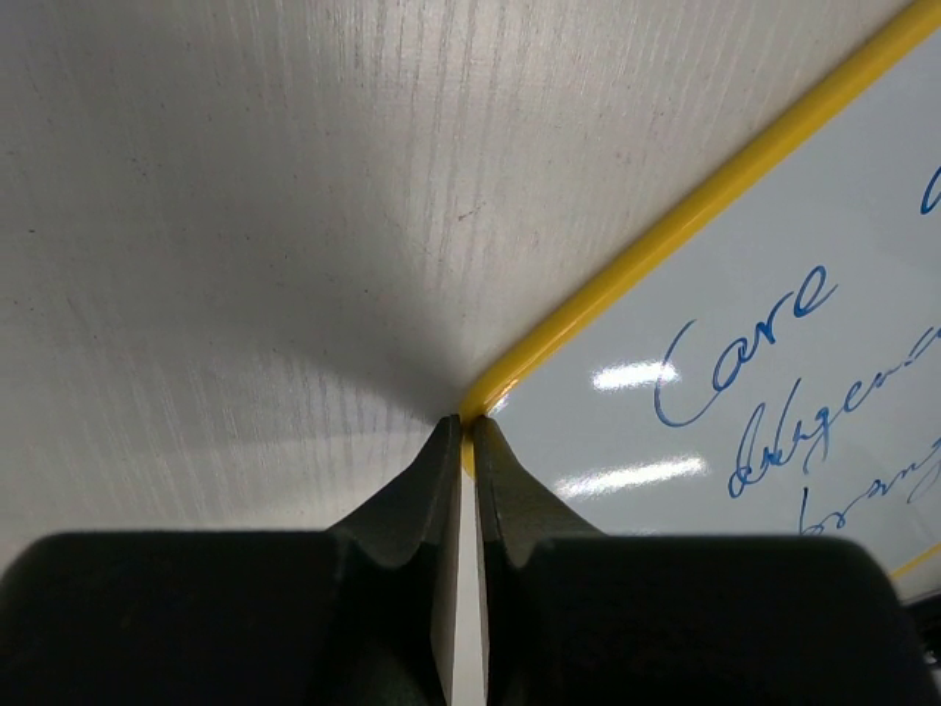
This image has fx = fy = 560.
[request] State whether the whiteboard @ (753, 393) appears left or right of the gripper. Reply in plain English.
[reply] The whiteboard @ (753, 393)? right.
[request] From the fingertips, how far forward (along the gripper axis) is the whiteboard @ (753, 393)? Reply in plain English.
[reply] Roughly 2.8 cm.
